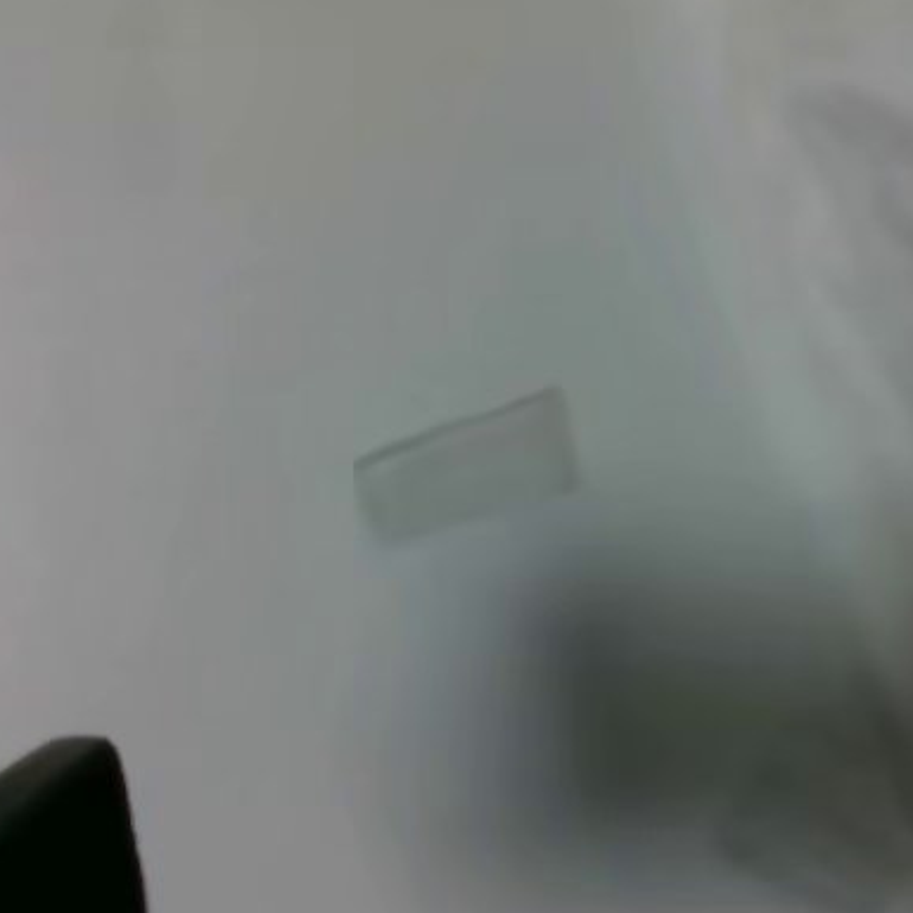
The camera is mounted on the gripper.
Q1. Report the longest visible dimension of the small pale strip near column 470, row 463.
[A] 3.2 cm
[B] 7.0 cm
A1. [A] 3.2 cm

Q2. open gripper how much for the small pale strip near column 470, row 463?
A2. 1.5 cm

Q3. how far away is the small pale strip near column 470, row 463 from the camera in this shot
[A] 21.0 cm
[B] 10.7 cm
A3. [A] 21.0 cm

